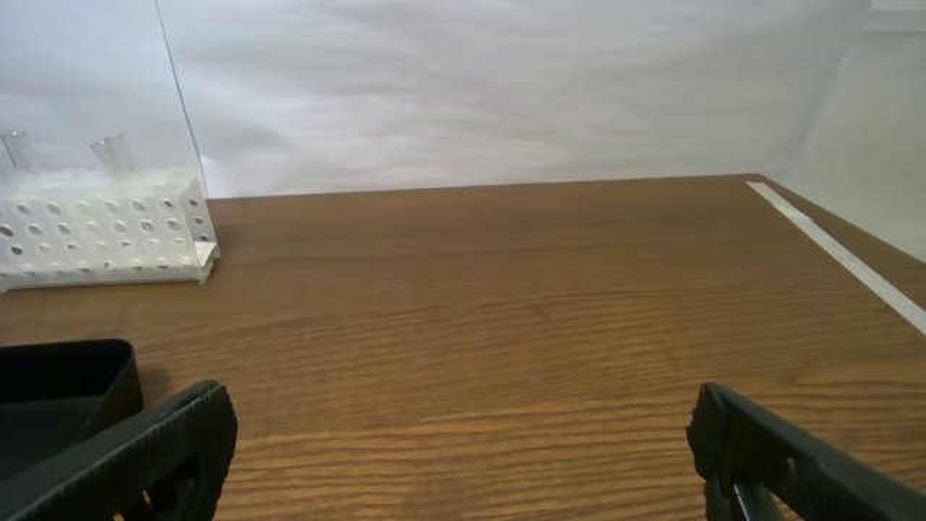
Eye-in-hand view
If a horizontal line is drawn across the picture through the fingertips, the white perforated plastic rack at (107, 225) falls above it.
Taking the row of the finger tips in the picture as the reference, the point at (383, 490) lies below it.
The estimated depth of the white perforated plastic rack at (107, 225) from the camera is 40.8 cm.
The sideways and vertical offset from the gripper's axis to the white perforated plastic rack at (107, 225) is 31.3 cm left and 8.9 cm down.
